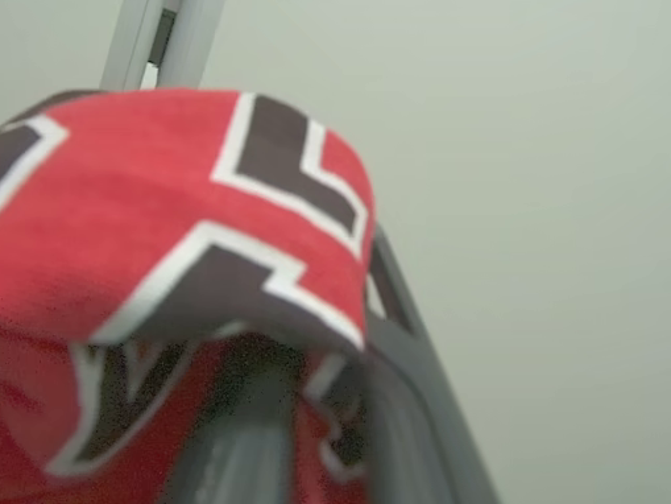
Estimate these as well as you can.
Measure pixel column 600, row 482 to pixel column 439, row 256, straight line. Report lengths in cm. 45.9 cm.
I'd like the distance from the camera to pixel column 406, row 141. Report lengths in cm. 64.5 cm.
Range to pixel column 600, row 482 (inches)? 36.1 in.
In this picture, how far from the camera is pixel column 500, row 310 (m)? 0.755 m.
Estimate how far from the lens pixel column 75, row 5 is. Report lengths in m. 0.498 m.
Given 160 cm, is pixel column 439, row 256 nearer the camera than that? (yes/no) Yes.
